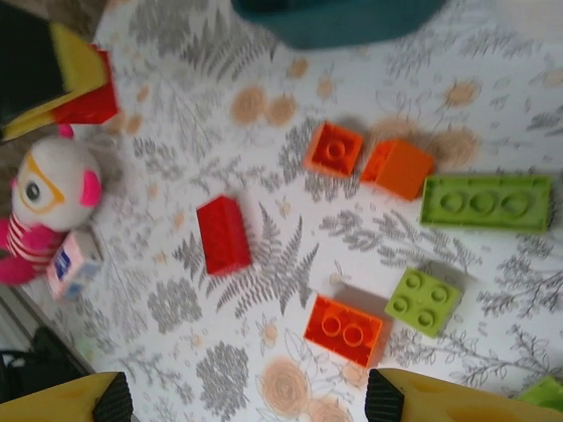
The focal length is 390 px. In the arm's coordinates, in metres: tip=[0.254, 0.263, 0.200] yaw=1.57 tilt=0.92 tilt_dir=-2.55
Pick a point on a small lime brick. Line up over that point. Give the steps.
Small lime brick: at (423, 301)
Where the gripper would land: (431, 362)
Error right in the picture ~ 0.005 m (measured in the arm's xy plane; from this camera angle, the point appears left of the landing spot)
Error up in the picture ~ 0.035 m
Picture right, in the arm's axes = (cos(yaw), sin(yaw)) = (cos(1.57), sin(1.57)) = (0.001, 1.000)
Picture up, in the arm's axes = (-sin(yaw), cos(yaw)) = (-1.000, 0.001)
Move = error right * picture right + error up * picture up = 0.005 * (0.001, 1.000) + 0.035 * (-1.000, 0.001) = (-0.035, 0.005) m
New position = tip + move = (0.254, 0.263) + (-0.035, 0.005) = (0.219, 0.268) m
Length of the move = sqrt((-0.035)**2 + 0.005**2) = 0.035 m
Already lined up (within 0.02 m)? 0.035 >= 0.02, so no
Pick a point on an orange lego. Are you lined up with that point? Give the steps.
Orange lego: at (398, 168)
Where the gripper would land: (431, 362)
Error right in the picture ~ 0.004 m
Error up in the picture ~ 0.119 m
Picture right, in the arm's axes = (cos(yaw), sin(yaw)) = (cos(1.57), sin(1.57)) = (0.001, 1.000)
Picture up, in the arm's axes = (-sin(yaw), cos(yaw)) = (-1.000, 0.001)
Move = error right * picture right + error up * picture up = 0.004 * (0.001, 1.000) + 0.119 * (-1.000, 0.001) = (-0.119, 0.004) m
New position = tip + move = (0.254, 0.263) + (-0.119, 0.004) = (0.135, 0.267) m
Length of the move = sqrt((-0.119)**2 + 0.004**2) = 0.119 m
Lined up (within 0.02 m)? 0.119 >= 0.02, so no
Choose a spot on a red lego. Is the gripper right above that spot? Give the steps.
Red lego: at (226, 251)
Where the gripper would land: (431, 362)
Error right in the picture ~ -0.138 m
Error up in the picture ~ 0.089 m
Picture right, in the arm's axes = (cos(yaw), sin(yaw)) = (cos(1.57), sin(1.57)) = (0.001, 1.000)
Picture up, in the arm's axes = (-sin(yaw), cos(yaw)) = (-1.000, 0.001)
Move = error right * picture right + error up * picture up = -0.138 * (0.001, 1.000) + 0.089 * (-1.000, 0.001) = (-0.089, -0.138) m
New position = tip + move = (0.254, 0.263) + (-0.089, -0.138) = (0.165, 0.125) m
Length of the move = sqrt((-0.089)**2 + (-0.138)**2) = 0.164 m
Lined up (within 0.02 m)? 0.164 >= 0.02, so no
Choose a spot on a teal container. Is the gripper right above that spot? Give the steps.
Teal container: at (309, 23)
Where the gripper would land: (431, 362)
Error right in the picture ~ -0.032 m
Error up in the picture ~ 0.226 m
Picture right, in the arm's axes = (cos(yaw), sin(yaw)) = (cos(1.57), sin(1.57)) = (0.001, 1.000)
Picture up, in the arm's axes = (-sin(yaw), cos(yaw)) = (-1.000, 0.001)
Move = error right * picture right + error up * picture up = -0.032 * (0.001, 1.000) + 0.226 * (-1.000, 0.001) = (-0.226, -0.032) m
New position = tip + move = (0.254, 0.263) + (-0.226, -0.032) = (0.028, 0.231) m
Length of the move = sqrt((-0.226)**2 + (-0.032)**2) = 0.228 m
Lined up (within 0.02 m)? 0.228 >= 0.02, so no
